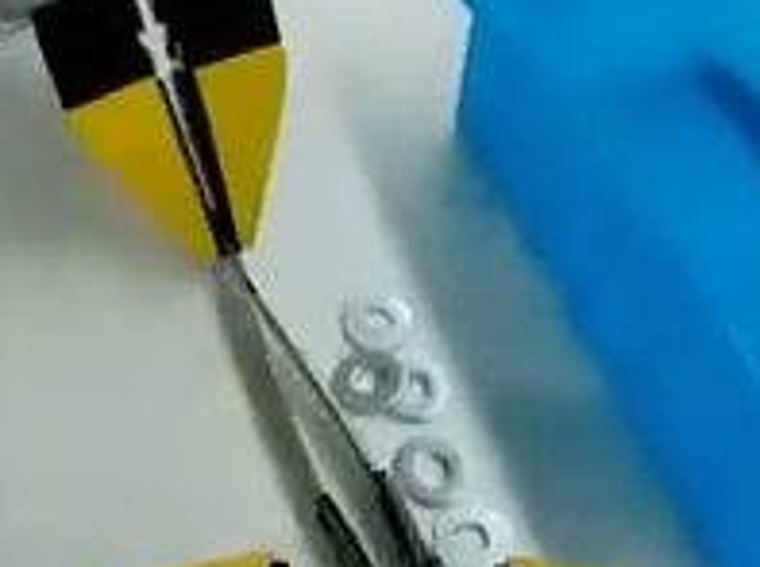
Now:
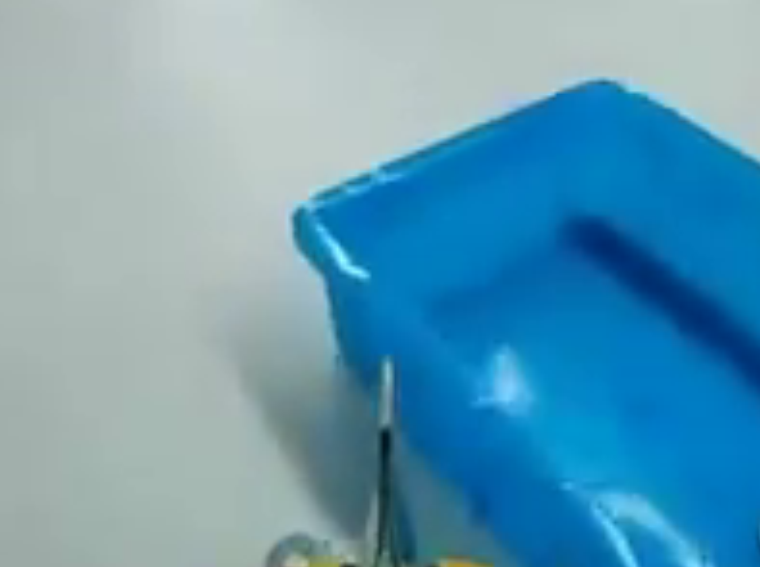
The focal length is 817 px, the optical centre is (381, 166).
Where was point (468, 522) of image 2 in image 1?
[562, 328]
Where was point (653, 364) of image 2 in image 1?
out of view
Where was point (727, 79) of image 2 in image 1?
out of view
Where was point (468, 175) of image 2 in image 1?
out of view
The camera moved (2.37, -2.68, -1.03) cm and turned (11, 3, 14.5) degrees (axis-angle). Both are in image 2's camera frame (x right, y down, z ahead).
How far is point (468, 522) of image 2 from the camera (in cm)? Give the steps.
Match in image 1: (562, 328)
Lens distortion: too large to triangulate
Depth: about 19.1 cm
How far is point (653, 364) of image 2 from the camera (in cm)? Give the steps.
Match in image 1: out of view, so can't triangulate
Depth: about 22.4 cm
